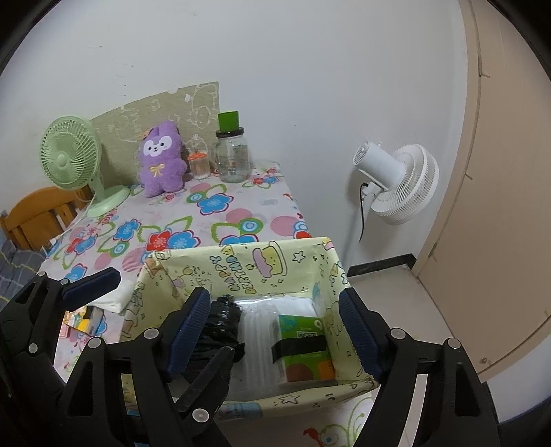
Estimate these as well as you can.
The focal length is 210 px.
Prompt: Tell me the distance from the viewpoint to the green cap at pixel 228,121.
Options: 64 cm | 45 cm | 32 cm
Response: 45 cm

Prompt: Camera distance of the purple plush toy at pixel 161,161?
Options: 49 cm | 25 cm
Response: 49 cm

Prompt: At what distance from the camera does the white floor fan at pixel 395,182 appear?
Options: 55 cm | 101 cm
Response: 55 cm

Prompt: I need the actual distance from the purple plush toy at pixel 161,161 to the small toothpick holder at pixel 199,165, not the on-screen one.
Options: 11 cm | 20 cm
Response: 11 cm

